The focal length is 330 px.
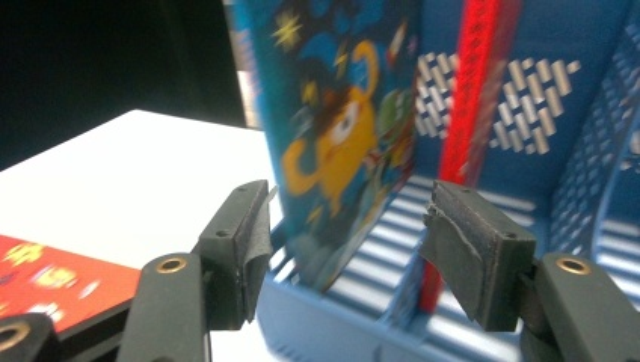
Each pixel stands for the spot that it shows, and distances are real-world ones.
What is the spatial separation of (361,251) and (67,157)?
1.532ft

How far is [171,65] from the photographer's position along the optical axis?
1.43 m

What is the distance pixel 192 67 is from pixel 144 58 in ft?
0.64

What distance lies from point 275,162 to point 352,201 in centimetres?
10.6

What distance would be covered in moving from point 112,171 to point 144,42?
112.4 cm

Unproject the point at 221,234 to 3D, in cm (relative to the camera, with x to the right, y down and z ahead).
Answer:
(-2.1, 1.1, 7.2)

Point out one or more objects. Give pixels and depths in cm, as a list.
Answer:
- blue cartoon-covered book (340, 128): 22.0 cm
- red book (467, 97): 14.8 cm

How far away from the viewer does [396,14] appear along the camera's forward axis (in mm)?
250

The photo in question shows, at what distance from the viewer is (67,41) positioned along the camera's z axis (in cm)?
106.5

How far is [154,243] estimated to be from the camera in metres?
0.33

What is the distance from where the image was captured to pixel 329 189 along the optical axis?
228 millimetres

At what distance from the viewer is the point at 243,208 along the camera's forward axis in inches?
3.23

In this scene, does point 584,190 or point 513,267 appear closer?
point 513,267

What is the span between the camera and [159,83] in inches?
56.39

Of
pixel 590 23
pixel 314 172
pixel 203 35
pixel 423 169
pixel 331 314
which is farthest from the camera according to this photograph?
pixel 203 35

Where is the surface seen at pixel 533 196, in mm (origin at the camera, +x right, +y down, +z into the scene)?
(220, 15, 333)

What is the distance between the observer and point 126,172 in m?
0.44

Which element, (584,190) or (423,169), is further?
(423,169)
